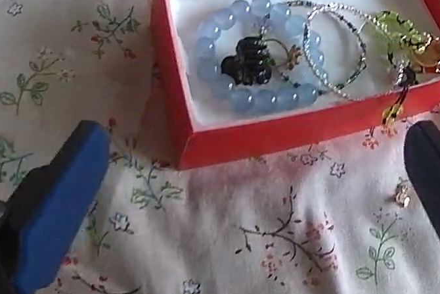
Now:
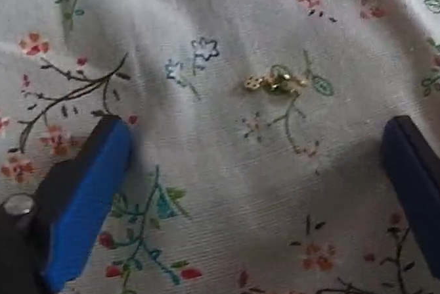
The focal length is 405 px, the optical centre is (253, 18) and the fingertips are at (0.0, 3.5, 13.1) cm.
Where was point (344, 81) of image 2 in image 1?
out of view
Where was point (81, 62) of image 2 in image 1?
[102, 279]
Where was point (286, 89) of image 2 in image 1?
out of view
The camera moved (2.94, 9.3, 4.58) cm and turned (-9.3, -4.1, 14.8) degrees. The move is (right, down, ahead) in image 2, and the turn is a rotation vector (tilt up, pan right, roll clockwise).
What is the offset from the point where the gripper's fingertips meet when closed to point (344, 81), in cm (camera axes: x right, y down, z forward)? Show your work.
Same point in image 1: out of view, so can't triangulate
Depth by eye ≈ 12.8 cm
Right of the camera ≈ 3.0 cm
Down from the camera ≈ 2.1 cm
From the fingertips = (right, down, depth) - fingertips = (3.0, 2.1, 12.8) - (0.0, 3.5, 13.1) = (3.0, -1.4, -0.3) cm
Between the fingers? maybe
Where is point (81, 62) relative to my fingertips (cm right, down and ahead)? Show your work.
Same point in image 1: (102, 279)
Lens distortion: too large to triangulate
Depth by eye ≈ 12.1 cm
Right of the camera ≈ -5.5 cm
Down from the camera ≈ 1.4 cm
From the fingertips = (right, down, depth) - fingertips = (-5.5, 1.4, 12.1) - (0.0, 3.5, 13.1) = (-5.5, -2.1, -1.0) cm
Between the fingers? no
